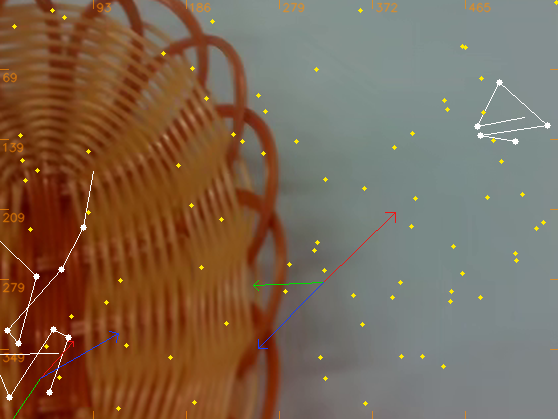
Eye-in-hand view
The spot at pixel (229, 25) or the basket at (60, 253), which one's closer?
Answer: basket at (60, 253)
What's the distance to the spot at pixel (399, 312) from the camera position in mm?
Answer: 245
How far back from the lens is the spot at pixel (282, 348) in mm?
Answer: 237
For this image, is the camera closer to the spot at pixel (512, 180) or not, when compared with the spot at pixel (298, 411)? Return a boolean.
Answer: false
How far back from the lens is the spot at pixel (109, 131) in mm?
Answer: 251
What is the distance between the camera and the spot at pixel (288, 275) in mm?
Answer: 248
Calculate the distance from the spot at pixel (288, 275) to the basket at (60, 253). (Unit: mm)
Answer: 67
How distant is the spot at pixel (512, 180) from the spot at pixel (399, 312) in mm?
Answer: 65
